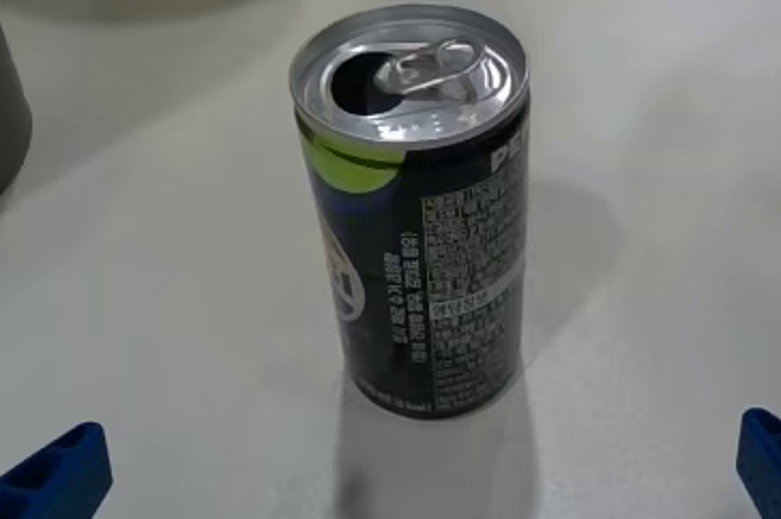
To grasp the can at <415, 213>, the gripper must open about 4.9 cm.
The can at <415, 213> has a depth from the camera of 17.9 cm.
